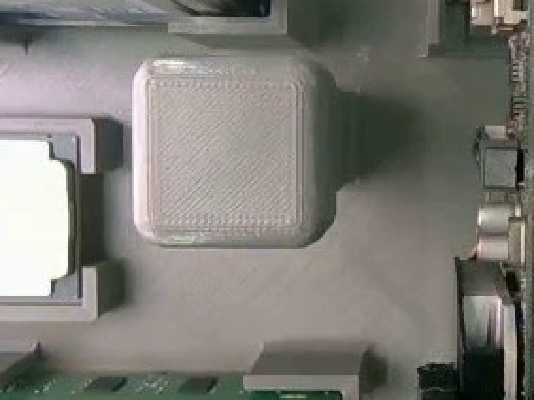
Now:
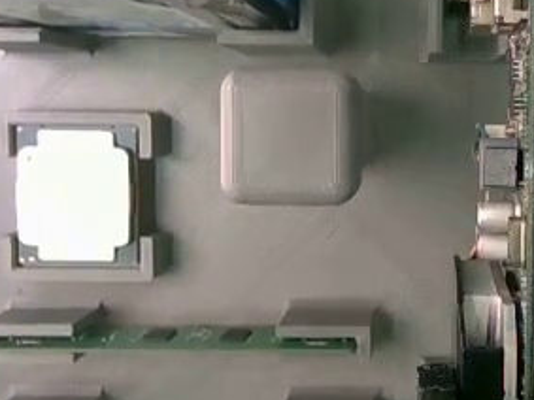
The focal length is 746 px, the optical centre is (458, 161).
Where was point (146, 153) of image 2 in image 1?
[89, 167]
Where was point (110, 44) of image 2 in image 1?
[46, 36]
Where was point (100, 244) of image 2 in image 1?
[34, 275]
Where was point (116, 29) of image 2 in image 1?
[48, 16]
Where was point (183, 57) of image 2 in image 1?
[136, 52]
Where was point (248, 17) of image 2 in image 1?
out of view
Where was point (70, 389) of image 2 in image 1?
out of view
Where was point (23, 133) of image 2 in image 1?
out of view
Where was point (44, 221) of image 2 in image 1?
out of view
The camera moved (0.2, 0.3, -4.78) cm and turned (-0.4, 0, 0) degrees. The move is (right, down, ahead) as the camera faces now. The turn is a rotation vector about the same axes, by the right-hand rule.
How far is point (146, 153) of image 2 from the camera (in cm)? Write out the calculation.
Match in image 1: (89, 167)
Lens distortion: small
With the camera's turn undone = (89, 167) rotated by (0.4, 0, 0) degrees = (89, 162)
Disparity in x = 89 − 146 = -57 px
Pixels from centre = 89 − 458 = -369 px
Depth = (focal length × move right − pixels from centre × move ahead) ÷ disparity = (746 × 0.2 − (-369) × (-4.78)) ÷ (-57) = (149.2 − 1763.82) ÷ (-57) = -1614.62 ÷ (-57) = 28.3 cm
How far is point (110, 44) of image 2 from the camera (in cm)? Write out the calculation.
Match in image 1: (46, 36)
Lens distortion: too large to triangulate
Depth ≈ 28.9 cm
